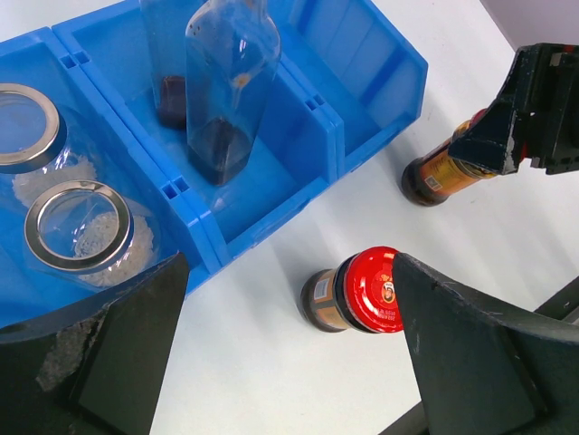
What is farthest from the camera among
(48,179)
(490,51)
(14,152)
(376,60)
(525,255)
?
(490,51)

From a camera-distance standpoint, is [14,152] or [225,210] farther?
[225,210]

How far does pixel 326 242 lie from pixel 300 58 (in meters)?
0.257

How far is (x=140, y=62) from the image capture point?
366 millimetres

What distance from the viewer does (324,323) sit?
1.139 ft

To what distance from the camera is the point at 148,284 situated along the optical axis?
0.372 feet

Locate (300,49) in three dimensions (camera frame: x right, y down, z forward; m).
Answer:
(0.011, -0.236, 0.486)

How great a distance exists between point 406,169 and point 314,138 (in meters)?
0.164

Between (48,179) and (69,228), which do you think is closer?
(69,228)

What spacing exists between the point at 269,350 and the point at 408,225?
231 millimetres

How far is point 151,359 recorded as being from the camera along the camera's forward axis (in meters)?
0.114

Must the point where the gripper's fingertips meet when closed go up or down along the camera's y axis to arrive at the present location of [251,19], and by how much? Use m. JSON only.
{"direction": "up", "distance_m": 0.141}

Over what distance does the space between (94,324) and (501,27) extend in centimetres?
85.4

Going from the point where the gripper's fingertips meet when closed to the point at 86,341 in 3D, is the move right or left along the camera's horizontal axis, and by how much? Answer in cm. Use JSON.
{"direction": "left", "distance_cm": 4.5}

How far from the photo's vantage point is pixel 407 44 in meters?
0.387

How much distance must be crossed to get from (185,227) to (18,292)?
0.150 meters

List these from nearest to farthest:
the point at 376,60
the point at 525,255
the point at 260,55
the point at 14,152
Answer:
the point at 260,55, the point at 14,152, the point at 376,60, the point at 525,255

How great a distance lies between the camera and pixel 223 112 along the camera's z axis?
271 millimetres

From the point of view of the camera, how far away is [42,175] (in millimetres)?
271

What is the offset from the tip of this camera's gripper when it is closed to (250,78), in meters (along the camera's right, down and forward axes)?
(-0.027, -0.114, 0.091)

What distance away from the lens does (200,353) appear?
1.125ft

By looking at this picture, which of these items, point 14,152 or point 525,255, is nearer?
point 14,152

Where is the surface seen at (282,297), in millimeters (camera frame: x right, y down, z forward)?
(-11, 83, 380)

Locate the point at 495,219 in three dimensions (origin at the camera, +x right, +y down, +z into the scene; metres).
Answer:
(0.284, -0.001, 0.491)

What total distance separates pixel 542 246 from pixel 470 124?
0.900ft

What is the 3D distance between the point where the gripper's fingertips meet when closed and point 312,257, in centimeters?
25.6

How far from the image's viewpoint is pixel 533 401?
63 mm
